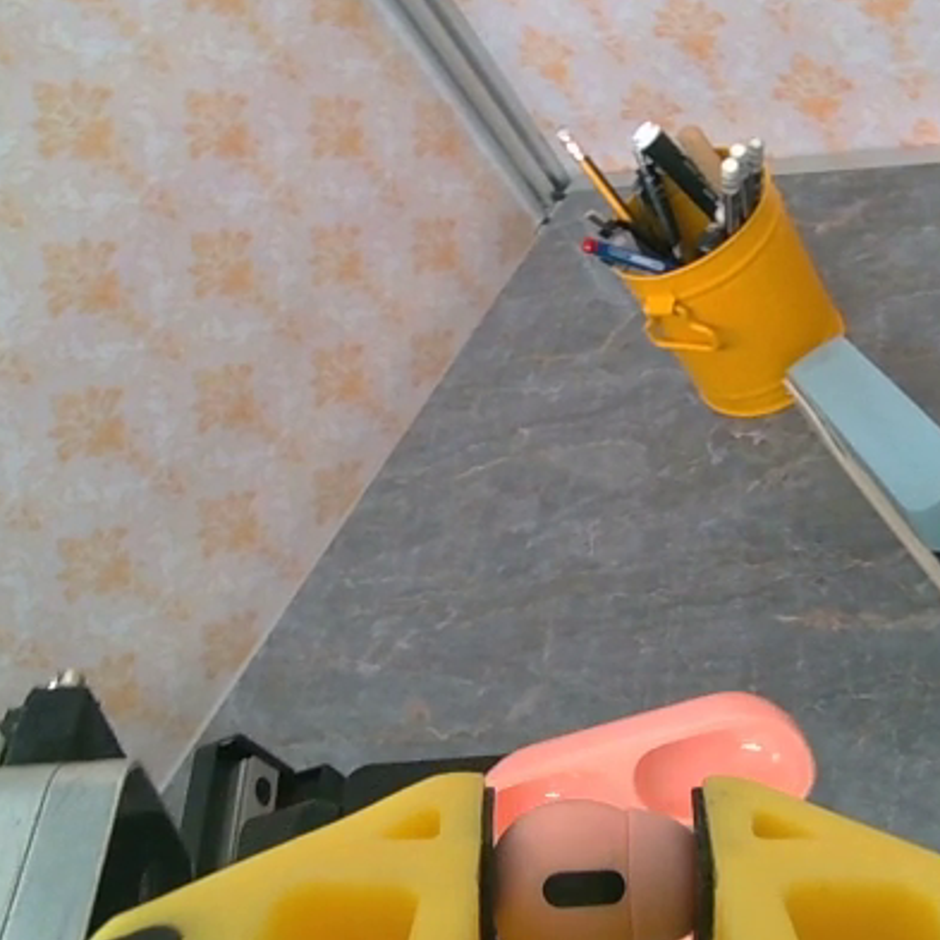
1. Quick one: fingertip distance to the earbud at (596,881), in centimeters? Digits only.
1.1
